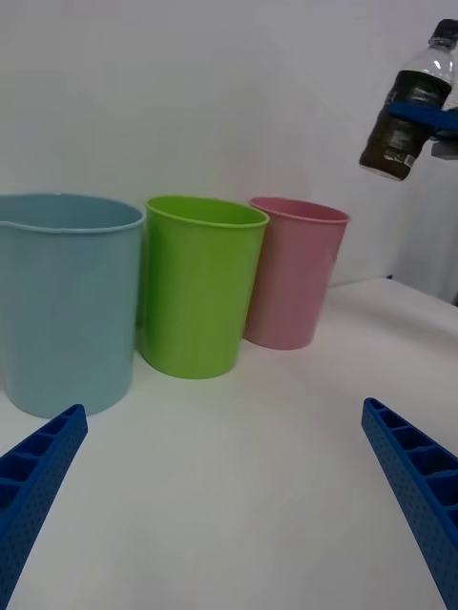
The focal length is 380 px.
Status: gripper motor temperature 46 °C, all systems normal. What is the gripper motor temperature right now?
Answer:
The gripper motor temperature is 46 °C.
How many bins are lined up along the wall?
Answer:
Three bins
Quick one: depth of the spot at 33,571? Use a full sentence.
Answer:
From the viewpoint of this photo, the spot at 33,571 is 268 millimetres away.
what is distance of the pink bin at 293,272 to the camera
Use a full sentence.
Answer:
From the viewpoint of this photo, the pink bin at 293,272 is 560 millimetres away.
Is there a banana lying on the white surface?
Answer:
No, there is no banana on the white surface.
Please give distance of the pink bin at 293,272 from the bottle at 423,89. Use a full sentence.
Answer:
The distance of the pink bin at 293,272 from the bottle at 423,89 is about 268 millimetres.
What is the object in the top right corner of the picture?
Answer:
A plastic bottle
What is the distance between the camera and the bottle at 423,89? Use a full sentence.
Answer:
The depth of the bottle at 423,89 is 411 millimetres.
